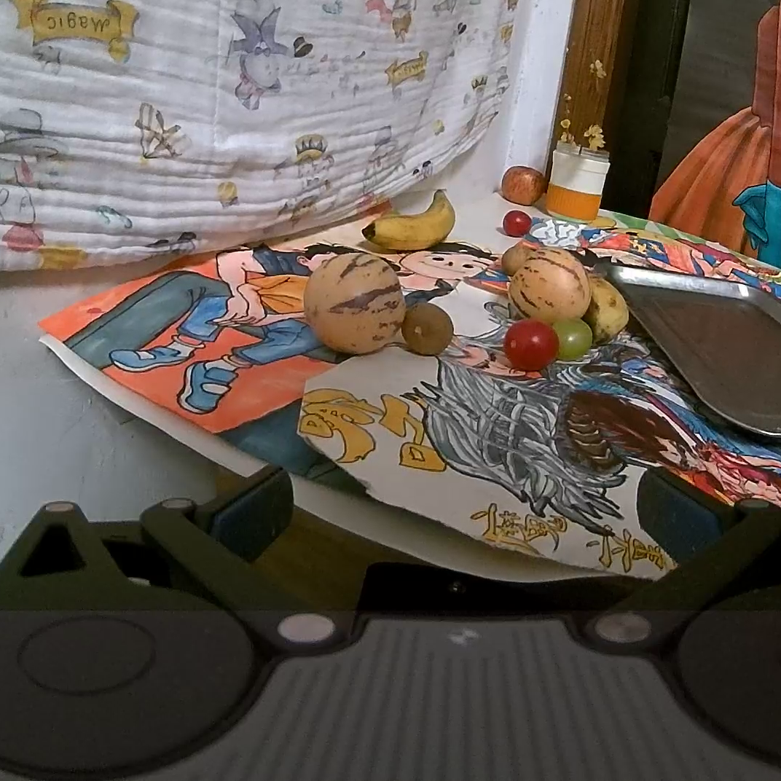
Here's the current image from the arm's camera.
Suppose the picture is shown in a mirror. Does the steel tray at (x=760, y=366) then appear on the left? yes
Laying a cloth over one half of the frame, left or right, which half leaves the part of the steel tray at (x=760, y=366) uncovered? left
